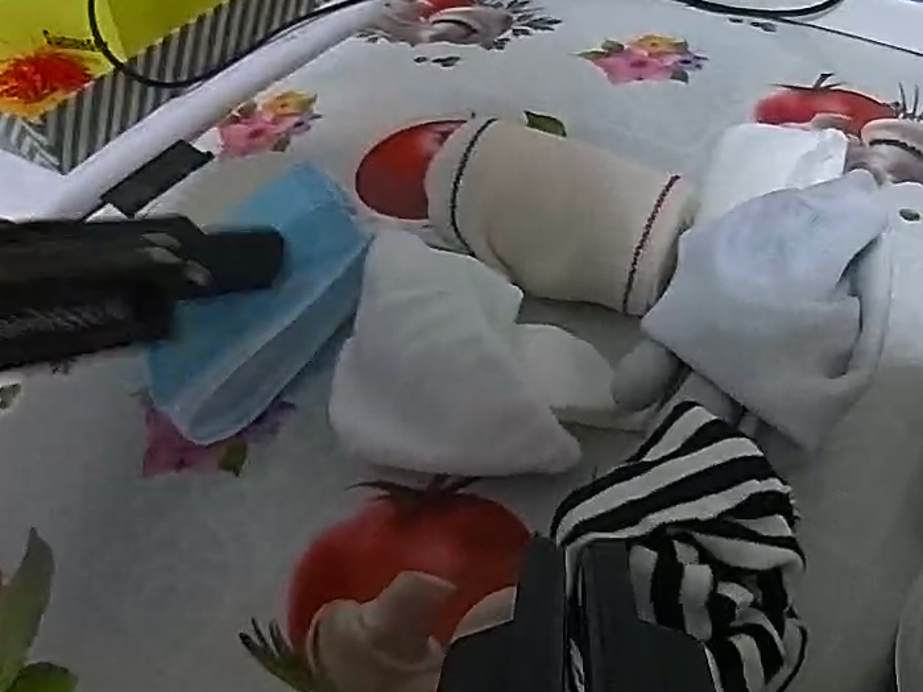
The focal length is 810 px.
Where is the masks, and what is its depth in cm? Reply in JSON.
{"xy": [265, 305], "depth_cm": 22.9}
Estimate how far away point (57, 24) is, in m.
0.409
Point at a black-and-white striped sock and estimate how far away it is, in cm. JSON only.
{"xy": [700, 545], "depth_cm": 14.4}
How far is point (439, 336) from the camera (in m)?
0.196
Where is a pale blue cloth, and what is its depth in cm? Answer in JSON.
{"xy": [779, 291], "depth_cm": 17.5}
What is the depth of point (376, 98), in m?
0.362
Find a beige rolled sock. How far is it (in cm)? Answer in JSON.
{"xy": [555, 212], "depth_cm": 22.7}
